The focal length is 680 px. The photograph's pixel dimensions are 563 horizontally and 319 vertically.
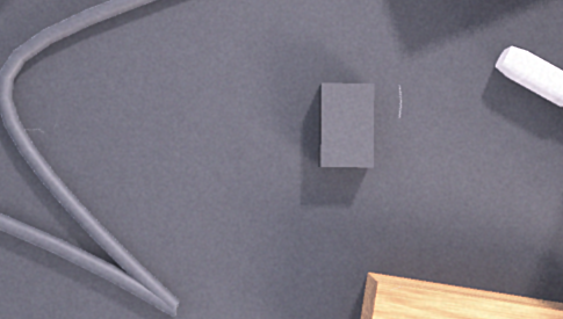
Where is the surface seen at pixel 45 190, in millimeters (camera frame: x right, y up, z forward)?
(-94, -12, 267)

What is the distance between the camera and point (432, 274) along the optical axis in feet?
0.895

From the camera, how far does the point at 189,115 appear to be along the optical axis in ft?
0.885

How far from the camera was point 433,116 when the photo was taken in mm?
273

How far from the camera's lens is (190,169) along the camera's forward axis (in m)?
0.269

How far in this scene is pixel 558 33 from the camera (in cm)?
27.6

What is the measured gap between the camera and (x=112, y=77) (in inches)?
10.58

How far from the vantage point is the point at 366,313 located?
0.262 meters

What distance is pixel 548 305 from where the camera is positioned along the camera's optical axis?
10.25 inches

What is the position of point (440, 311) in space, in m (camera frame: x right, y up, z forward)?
(0.057, -0.055, 0.250)

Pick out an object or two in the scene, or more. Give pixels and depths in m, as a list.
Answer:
- plug (549, 81): 0.263 m
- block (346, 125): 0.260 m
